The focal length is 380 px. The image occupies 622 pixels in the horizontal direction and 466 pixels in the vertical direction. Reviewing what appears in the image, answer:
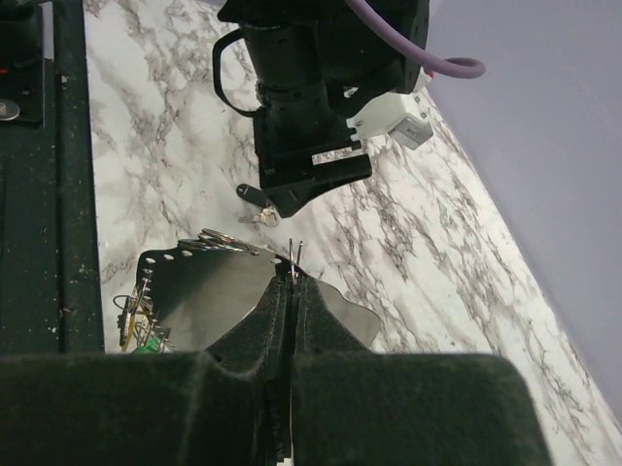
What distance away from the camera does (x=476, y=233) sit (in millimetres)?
686

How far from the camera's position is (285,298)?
0.114 metres

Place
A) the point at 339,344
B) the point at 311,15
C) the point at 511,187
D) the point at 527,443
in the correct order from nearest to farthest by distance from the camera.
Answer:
the point at 527,443 → the point at 339,344 → the point at 311,15 → the point at 511,187

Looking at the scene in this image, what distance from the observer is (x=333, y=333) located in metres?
0.087

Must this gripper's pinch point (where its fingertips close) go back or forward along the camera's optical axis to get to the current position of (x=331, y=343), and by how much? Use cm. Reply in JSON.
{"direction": "back", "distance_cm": 6.8}

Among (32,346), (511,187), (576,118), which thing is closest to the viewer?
(32,346)

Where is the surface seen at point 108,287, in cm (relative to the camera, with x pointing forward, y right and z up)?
(35.0, -19.0, -4.8)

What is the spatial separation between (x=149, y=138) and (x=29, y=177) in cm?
13.3

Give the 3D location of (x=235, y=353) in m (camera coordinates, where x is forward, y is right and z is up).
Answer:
(0.075, -0.015, -0.023)

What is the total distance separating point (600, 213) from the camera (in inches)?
24.61

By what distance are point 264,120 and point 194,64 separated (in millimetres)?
290

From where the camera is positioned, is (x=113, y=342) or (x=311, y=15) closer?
(x=311, y=15)

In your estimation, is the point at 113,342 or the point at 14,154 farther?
the point at 14,154

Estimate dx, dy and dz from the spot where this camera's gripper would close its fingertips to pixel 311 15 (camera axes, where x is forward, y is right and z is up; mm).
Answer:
(92, 4, 161)

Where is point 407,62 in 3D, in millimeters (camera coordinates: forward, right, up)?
(236, 58, 108)

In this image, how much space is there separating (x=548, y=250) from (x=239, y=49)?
65.7 cm

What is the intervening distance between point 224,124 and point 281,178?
0.233 meters

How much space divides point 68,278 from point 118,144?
16.9 cm

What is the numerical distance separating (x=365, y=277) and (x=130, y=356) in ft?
1.580

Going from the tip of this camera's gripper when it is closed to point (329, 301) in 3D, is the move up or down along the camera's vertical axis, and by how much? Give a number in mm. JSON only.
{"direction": "down", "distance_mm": 59}

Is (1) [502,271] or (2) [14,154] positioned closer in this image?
(2) [14,154]

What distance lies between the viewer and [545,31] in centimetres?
68.7

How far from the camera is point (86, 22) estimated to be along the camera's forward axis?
1.655 feet

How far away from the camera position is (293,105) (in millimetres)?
297

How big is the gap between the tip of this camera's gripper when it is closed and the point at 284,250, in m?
0.318

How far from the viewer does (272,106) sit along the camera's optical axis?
1.008 ft

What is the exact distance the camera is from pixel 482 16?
2.589 ft
